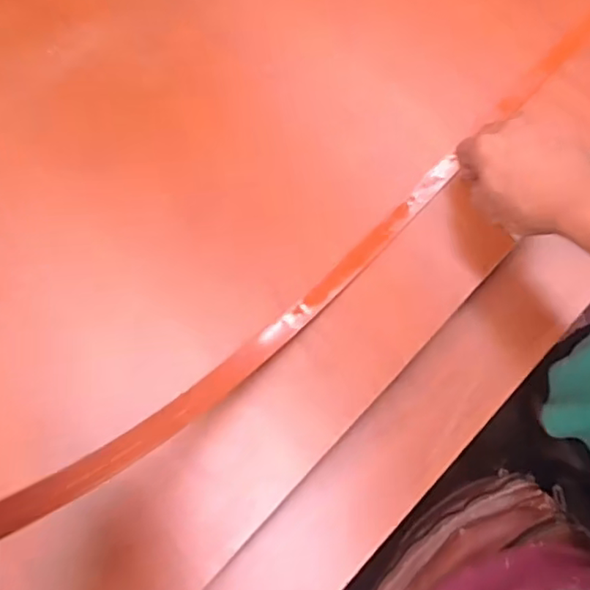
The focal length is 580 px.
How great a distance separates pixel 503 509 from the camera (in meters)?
0.541

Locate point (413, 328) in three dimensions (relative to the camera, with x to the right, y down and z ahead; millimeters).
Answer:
(102, 26, 484)

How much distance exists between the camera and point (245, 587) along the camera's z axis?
1.631ft

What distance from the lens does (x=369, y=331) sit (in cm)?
48.6

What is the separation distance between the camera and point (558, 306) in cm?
51.0

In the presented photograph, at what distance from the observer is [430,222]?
19.15 inches

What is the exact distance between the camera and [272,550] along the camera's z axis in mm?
503

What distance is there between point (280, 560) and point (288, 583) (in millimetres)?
17

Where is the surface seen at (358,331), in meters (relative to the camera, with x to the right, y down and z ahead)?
(0.056, 0.027, 0.487)

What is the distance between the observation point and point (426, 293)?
485 millimetres

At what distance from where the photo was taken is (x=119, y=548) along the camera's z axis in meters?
0.486

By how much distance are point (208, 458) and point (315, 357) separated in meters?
0.108

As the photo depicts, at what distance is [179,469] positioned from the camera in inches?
19.45

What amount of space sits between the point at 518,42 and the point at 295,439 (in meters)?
0.441

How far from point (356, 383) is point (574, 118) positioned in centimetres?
31.3

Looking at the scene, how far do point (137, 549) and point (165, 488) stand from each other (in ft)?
0.141

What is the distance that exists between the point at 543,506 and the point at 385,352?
0.705 ft

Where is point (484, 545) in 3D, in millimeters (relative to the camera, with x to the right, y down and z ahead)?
(166, 209, 514)
